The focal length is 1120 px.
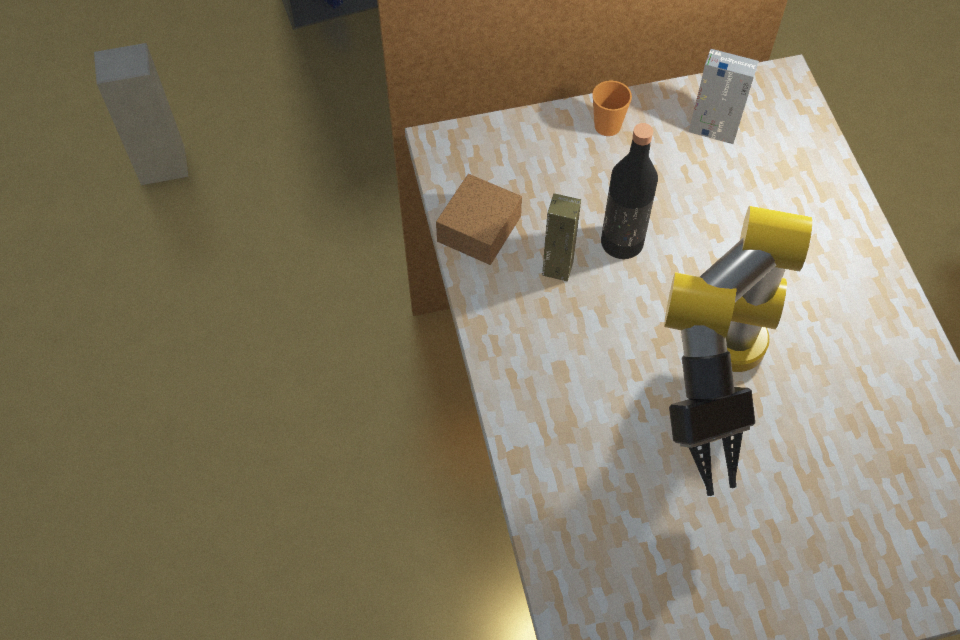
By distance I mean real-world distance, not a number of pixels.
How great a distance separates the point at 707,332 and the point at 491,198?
20.46 inches

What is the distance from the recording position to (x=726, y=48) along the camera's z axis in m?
2.309

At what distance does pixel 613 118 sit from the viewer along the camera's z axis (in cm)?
203.1

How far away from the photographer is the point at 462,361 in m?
2.868

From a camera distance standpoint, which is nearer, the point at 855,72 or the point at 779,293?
the point at 779,293

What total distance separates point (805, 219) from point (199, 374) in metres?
1.756

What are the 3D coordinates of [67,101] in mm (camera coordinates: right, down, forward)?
(-1223, -648, 3310)

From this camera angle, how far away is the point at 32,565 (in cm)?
260.3

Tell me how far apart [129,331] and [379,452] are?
751 millimetres

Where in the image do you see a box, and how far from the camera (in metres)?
(722,95), 1.980 metres

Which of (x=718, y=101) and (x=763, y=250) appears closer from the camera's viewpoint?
(x=763, y=250)

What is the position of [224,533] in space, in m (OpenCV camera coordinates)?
(-0.604, 0.505, 2.640)

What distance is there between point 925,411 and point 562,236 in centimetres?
64.9

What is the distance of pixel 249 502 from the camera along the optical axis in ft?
8.788

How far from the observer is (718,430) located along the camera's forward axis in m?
1.603

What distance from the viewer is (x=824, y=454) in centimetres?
176.3

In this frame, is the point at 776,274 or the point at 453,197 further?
the point at 453,197

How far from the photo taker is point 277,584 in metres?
2.578
